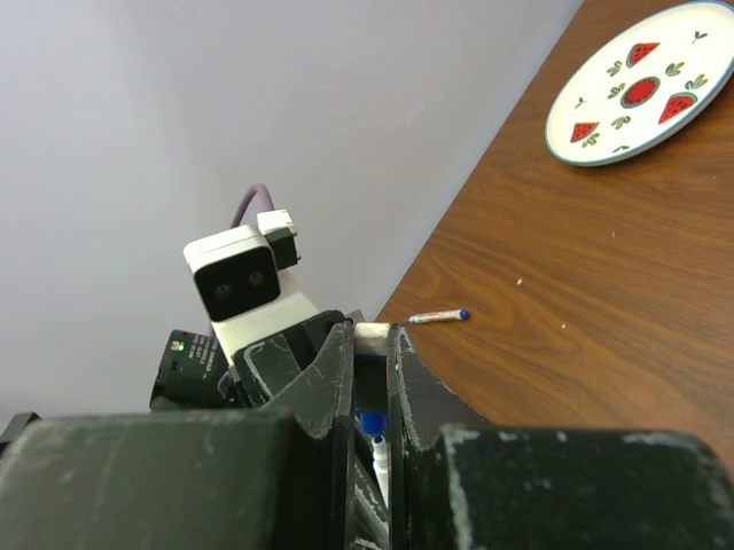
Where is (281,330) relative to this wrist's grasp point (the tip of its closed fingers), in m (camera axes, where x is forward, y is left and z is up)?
(0.086, 0.048, -0.007)

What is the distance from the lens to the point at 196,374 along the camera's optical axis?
0.287 metres

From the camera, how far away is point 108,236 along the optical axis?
562mm

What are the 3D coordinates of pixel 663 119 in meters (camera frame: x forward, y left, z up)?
(0.446, -0.288, 0.163)

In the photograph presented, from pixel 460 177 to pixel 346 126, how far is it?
20.0cm

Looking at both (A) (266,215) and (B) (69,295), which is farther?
(B) (69,295)

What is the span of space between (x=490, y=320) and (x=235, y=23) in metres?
0.473

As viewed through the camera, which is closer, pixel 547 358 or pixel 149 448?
pixel 149 448

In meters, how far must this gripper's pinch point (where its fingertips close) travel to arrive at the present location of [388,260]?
0.569

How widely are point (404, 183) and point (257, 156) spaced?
0.725ft

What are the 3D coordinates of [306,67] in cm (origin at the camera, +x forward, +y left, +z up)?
(59.4, 9.2, 28.5)

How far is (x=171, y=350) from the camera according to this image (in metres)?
0.290

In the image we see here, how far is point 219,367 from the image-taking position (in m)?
0.293

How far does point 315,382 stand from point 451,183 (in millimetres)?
660

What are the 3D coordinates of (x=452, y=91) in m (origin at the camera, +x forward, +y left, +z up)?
(0.678, -0.115, 0.289)

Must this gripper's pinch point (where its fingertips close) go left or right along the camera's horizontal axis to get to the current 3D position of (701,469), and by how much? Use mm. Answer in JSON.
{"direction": "right", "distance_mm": 24}

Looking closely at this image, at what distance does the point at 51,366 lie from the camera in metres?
0.579

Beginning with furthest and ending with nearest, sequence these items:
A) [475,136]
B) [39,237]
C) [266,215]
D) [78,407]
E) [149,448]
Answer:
[475,136], [78,407], [39,237], [266,215], [149,448]

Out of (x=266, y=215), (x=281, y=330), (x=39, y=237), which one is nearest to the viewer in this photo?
(x=281, y=330)

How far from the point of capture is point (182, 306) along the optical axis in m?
0.621

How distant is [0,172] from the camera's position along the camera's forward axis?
19.67 inches

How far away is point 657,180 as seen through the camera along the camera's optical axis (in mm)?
429

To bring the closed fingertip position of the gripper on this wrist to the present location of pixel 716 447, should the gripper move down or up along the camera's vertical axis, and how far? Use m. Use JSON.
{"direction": "down", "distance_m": 0.092}

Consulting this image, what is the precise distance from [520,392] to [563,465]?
1.421 ft

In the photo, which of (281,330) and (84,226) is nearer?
(281,330)

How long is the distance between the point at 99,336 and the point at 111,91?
30.9cm

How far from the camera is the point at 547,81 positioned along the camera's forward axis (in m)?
0.656
